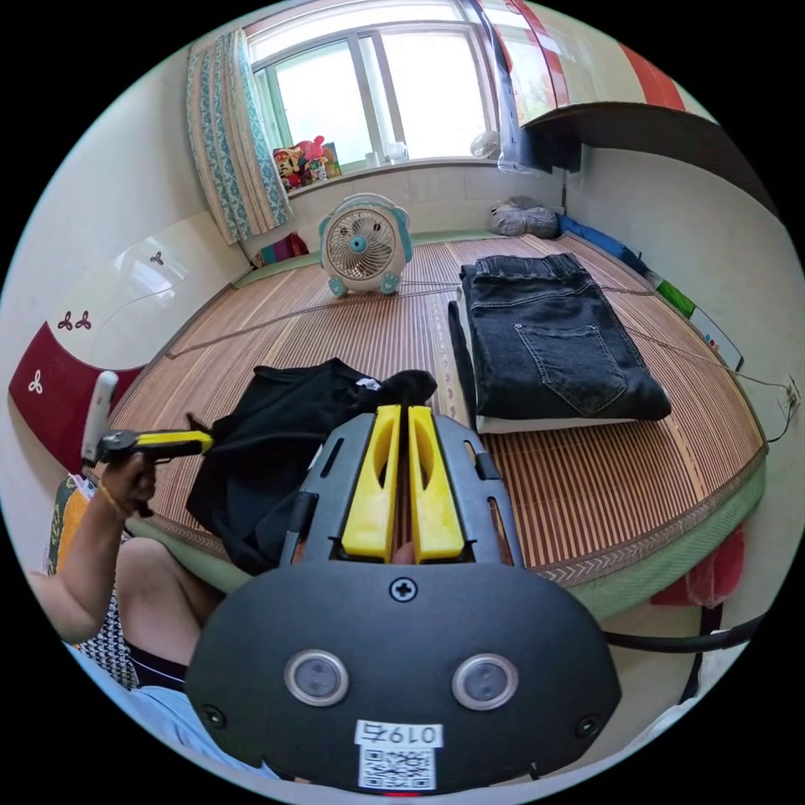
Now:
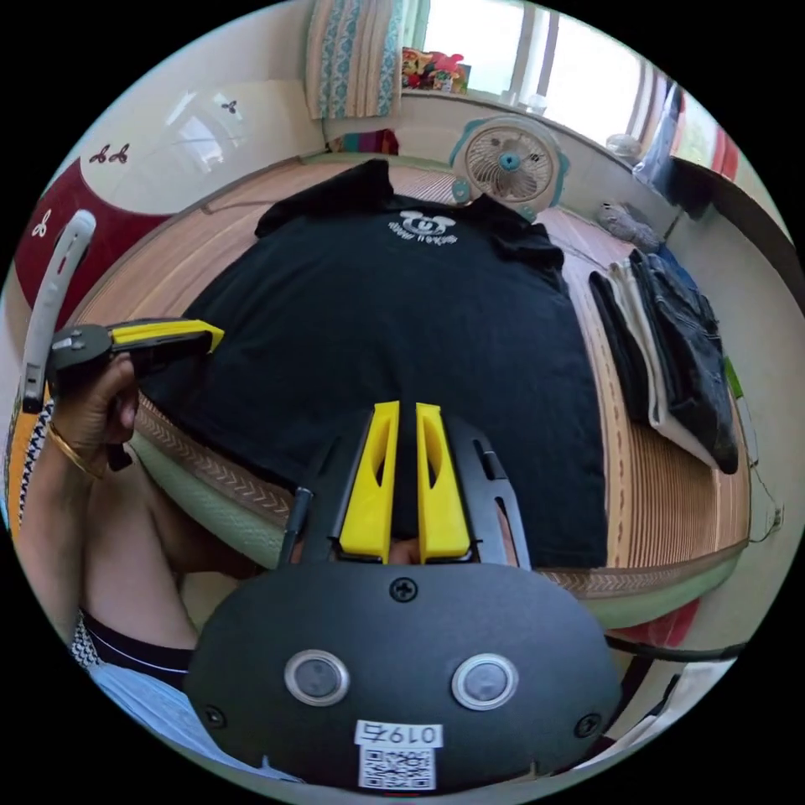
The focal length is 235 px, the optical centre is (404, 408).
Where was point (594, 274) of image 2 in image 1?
[450, 304]
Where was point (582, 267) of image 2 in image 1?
[444, 301]
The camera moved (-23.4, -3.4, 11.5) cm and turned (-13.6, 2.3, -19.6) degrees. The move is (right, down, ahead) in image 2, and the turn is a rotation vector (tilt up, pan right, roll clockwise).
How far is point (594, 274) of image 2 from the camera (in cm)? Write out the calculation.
Same point in image 1: (450, 304)
Lens distortion: too large to triangulate
Depth by eye ≈ 38.5 cm
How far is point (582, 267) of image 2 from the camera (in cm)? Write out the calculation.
Same point in image 1: (444, 301)
Lens distortion: too large to triangulate
Depth by eye ≈ 43.7 cm
